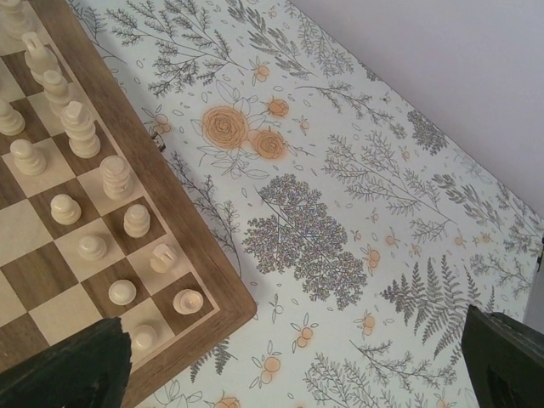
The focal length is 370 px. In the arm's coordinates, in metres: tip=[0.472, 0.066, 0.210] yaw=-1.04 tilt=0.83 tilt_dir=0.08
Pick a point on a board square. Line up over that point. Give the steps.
Board square: at (38, 274)
Where the gripper would land: (198, 323)
Offset right in the picture ≈ -0.096 m
Offset up in the picture ≈ 0.028 m
Picture right, in the arm's axes = (cos(yaw), sin(yaw)) = (cos(-1.04), sin(-1.04)) = (0.506, -0.862)
Picture up, in the arm's axes = (-sin(yaw), cos(yaw)) = (0.862, 0.506)
Move = offset right × picture right + offset up × picture up = -0.096 × (0.506, -0.862) + 0.028 × (0.862, 0.506) = (-0.024, 0.097) m
New position = tip + move = (0.472, 0.066) + (-0.024, 0.097) = (0.448, 0.163) m
Distance to move = √((-0.024)² + 0.097²) = 0.100 m
Lined up before the move (within 0.02 m)? 0.100 ≥ 0.02, so no
